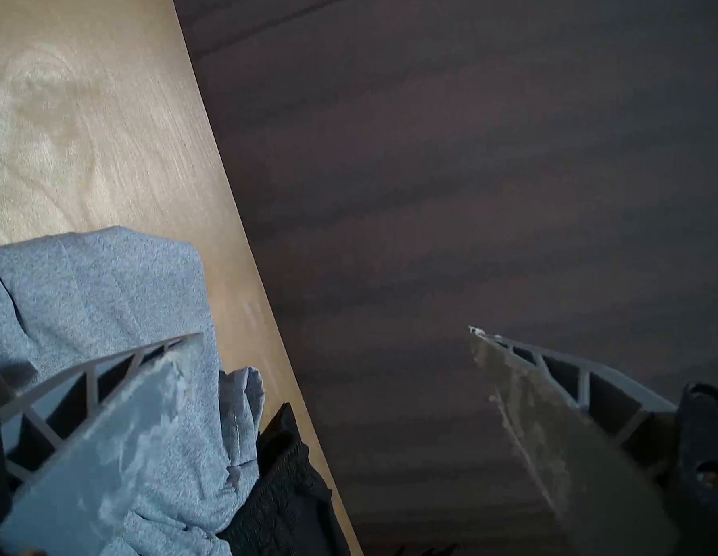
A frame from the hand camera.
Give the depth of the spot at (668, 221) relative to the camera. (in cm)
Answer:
79.6 cm
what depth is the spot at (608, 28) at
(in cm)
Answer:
68.0 cm
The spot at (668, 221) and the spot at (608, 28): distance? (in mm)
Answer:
434 mm
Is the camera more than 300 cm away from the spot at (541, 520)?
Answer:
no
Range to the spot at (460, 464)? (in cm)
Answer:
113.3 cm
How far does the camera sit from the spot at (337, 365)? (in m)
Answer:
1.081 m
